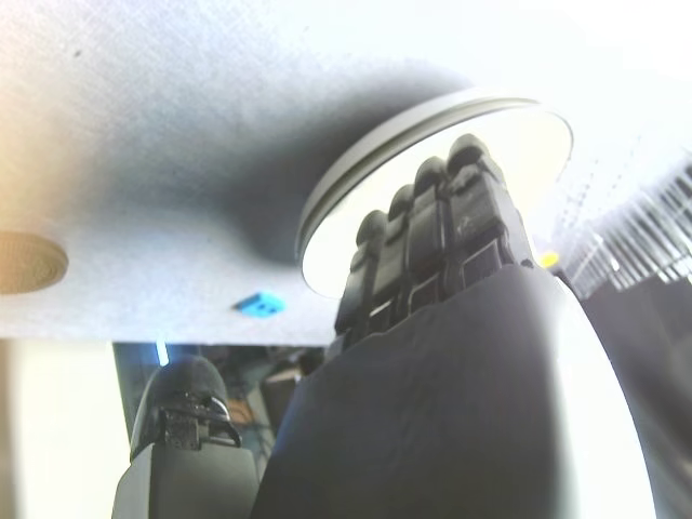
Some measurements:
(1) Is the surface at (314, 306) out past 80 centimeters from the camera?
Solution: no
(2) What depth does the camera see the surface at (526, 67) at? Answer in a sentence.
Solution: The distance from the camera to the surface at (526, 67) is 19.1 centimeters.
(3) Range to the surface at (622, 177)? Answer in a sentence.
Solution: Relative to the camera, the surface at (622, 177) sits at a depth of 42.3 centimeters.
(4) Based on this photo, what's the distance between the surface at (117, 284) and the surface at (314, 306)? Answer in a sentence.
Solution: The segment joining the surface at (117, 284) and the surface at (314, 306) has a length of 20.7 centimeters.
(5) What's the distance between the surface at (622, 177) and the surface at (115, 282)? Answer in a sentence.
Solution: The actual distance between the surface at (622, 177) and the surface at (115, 282) is close to 51.6 centimeters.
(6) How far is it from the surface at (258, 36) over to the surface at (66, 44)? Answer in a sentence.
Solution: In the real scene, the surface at (258, 36) and the surface at (66, 44) are separated by 5.7 centimeters, point to point.
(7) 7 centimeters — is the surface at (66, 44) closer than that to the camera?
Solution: no
